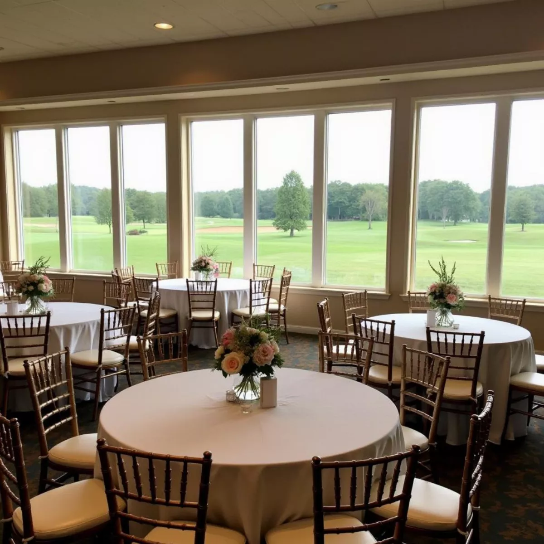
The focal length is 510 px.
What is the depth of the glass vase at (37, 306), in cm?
506.2
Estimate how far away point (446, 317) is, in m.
4.734
